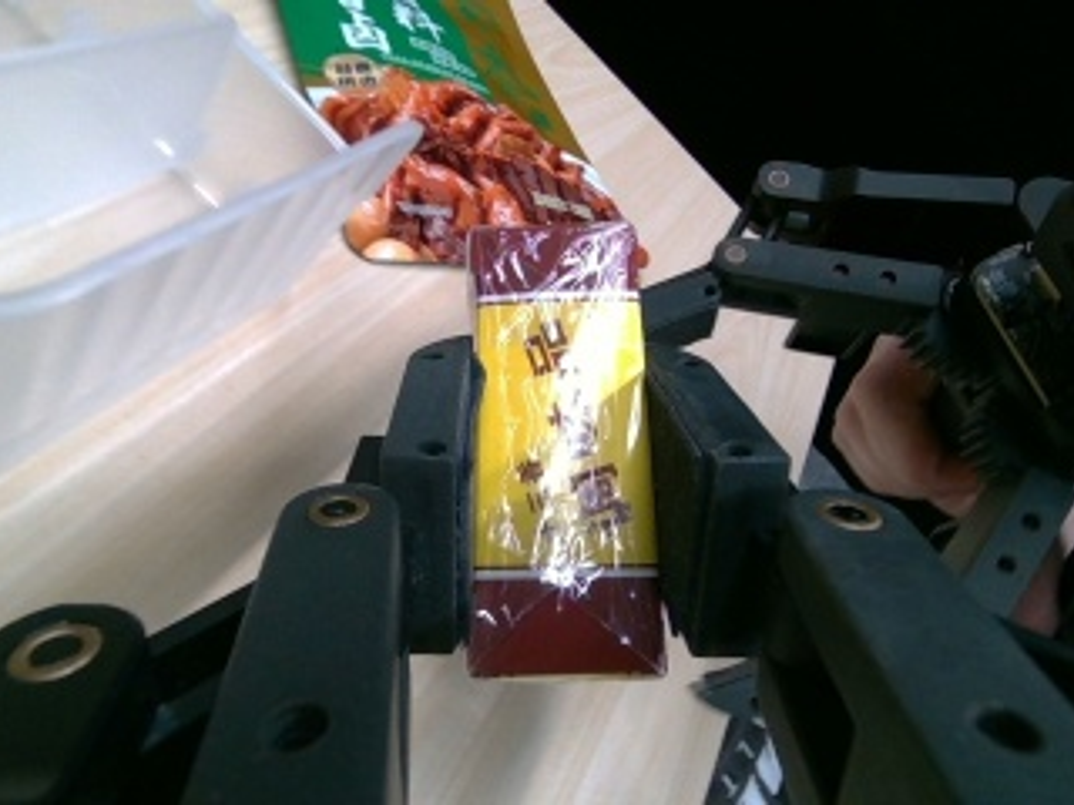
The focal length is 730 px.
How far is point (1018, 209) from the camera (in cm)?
15.7
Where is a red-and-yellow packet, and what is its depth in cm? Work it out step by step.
Position in the image: (562, 454)
Edge pixels: (544, 225), (567, 670)
Span in pixels = √((567 - 544)² + (670 - 225)²) = 446 px
Physical span ≈ 6.9 cm
Distance = focal length × physical span / span in pixels = 730 × 6.9 / 446 = 11.3 cm
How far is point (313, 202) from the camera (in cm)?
15.6
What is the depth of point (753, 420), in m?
0.09
